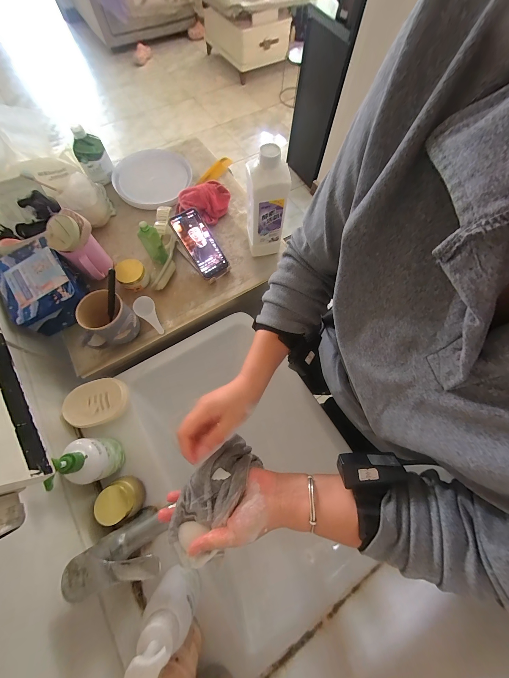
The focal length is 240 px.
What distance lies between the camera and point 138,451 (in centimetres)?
49.5

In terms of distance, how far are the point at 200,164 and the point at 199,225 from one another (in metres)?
0.32

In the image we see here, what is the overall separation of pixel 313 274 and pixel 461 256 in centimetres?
21.4

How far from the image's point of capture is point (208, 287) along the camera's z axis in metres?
0.61

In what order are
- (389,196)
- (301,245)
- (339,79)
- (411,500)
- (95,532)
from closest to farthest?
(389,196)
(411,500)
(301,245)
(95,532)
(339,79)

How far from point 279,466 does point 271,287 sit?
14.65 inches

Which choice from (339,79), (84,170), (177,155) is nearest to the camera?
(84,170)

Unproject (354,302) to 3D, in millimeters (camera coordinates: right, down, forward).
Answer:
(107, -39, 252)

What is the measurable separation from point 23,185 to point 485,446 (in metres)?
0.91

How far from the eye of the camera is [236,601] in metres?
0.45

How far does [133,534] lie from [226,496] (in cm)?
16.5

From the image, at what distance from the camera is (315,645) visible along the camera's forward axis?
0.37 metres

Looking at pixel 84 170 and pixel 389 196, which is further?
pixel 84 170

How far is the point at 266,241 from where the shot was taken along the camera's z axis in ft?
1.91

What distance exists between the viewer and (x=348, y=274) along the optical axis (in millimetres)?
229

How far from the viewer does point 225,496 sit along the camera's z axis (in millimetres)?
302

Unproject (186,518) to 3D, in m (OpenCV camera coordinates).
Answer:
(-0.085, 0.224, 0.296)

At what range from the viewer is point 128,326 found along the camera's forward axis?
49.7 centimetres

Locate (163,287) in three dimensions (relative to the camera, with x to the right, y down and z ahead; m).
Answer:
(-0.221, -0.125, 0.577)

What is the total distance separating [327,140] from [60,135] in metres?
2.02

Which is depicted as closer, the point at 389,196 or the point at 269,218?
the point at 389,196

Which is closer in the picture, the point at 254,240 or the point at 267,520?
the point at 267,520

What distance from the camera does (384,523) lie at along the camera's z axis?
0.25 m
